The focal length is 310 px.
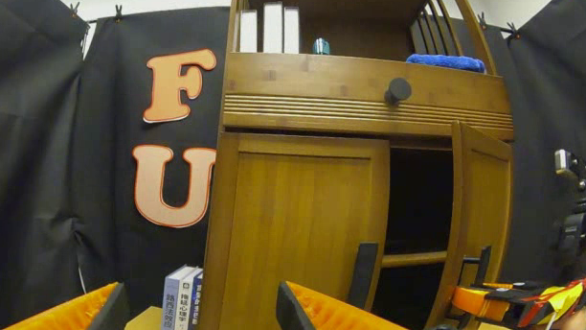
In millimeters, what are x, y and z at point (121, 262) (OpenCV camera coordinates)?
(-605, 433, 959)

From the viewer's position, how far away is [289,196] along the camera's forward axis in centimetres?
45.4

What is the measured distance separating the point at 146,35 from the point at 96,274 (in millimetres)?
1076

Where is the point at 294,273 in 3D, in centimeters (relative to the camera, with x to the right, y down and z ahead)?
(1.1, 18.6, 44.3)

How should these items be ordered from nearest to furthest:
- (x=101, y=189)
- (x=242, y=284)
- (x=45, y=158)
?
(x=242, y=284)
(x=45, y=158)
(x=101, y=189)

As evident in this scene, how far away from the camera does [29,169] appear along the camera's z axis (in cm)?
67.1

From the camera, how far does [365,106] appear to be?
47.4 cm

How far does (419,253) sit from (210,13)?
1120 mm

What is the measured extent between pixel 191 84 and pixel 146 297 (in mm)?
919

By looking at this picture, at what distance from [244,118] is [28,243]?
2.673ft

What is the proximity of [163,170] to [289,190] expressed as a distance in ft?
2.20

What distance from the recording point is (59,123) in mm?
810

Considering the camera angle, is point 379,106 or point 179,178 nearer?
point 379,106

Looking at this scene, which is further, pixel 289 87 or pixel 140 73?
pixel 140 73

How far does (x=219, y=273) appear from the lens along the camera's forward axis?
1.405 feet

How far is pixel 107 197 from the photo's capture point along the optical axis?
0.94 m

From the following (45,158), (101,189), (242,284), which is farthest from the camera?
(101,189)

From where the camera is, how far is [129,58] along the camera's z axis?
3.222ft

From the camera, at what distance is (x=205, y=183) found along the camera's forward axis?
97.4cm

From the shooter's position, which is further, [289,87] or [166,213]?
[166,213]

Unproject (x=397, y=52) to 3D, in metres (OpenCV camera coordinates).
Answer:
(0.357, -0.384, 0.886)

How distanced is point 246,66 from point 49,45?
865mm

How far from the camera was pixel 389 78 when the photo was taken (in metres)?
0.49
